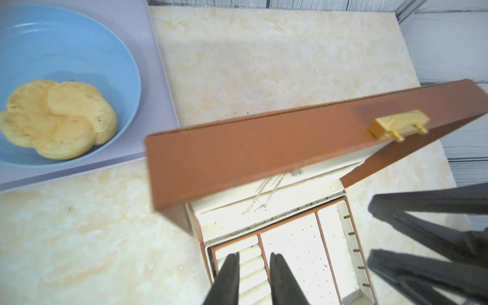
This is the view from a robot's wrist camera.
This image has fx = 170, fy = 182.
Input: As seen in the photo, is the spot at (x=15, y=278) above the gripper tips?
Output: No.
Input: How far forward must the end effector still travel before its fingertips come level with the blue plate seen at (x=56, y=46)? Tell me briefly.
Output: Close to 201 millimetres.
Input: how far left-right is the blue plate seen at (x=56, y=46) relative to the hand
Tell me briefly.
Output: About 251 millimetres to the left.
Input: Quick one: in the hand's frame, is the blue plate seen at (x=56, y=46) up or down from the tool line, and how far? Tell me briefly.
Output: About 113 millimetres up.
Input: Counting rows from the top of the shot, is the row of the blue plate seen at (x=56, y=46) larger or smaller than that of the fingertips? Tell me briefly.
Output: The row number is smaller for the blue plate seen at (x=56, y=46).
